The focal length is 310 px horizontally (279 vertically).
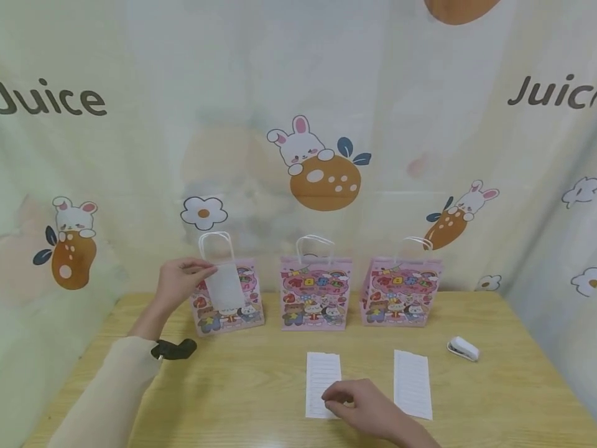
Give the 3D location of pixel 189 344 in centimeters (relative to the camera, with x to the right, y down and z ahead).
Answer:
(-18.2, 22.5, 52.1)

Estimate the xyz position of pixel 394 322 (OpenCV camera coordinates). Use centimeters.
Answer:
(23.0, 26.0, 71.9)

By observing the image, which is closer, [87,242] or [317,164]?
[317,164]

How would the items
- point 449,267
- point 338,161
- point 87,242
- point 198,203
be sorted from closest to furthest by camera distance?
point 338,161
point 198,203
point 87,242
point 449,267

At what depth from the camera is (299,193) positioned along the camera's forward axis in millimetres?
591

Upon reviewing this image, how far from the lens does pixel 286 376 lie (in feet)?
2.070

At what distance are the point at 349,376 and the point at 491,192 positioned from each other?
53.8cm

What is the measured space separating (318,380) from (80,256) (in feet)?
1.856

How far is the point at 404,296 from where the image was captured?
67.8 centimetres

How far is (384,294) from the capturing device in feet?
2.221

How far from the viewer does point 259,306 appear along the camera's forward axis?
70.5 centimetres

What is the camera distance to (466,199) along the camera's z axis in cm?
67.1

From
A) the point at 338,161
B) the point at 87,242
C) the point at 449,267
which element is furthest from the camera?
the point at 449,267

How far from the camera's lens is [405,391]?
587 mm

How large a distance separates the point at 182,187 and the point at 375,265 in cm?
41.7

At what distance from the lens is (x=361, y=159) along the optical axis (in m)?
0.541

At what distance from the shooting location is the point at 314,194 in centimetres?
59.3

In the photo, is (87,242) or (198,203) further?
(87,242)

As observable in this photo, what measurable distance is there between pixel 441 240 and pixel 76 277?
2.636 feet

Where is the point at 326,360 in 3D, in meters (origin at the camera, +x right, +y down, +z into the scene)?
(0.060, 0.325, 0.651)

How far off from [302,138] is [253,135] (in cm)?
8.4

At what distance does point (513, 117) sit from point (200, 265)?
2.215 ft

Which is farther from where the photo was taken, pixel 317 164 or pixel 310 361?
pixel 310 361
